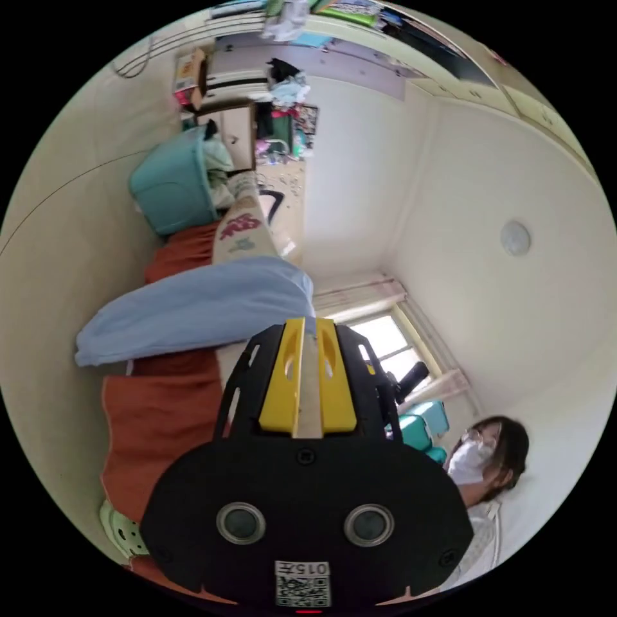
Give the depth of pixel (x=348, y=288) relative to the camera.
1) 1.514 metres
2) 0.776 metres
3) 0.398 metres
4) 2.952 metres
4
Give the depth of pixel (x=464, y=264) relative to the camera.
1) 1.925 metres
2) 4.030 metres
1
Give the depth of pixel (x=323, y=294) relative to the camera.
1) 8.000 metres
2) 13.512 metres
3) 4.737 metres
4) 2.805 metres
4
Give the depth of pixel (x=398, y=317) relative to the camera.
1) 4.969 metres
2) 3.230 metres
2
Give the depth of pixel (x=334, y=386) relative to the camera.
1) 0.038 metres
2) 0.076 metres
2
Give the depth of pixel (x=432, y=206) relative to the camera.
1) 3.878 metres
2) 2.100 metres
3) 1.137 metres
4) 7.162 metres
2
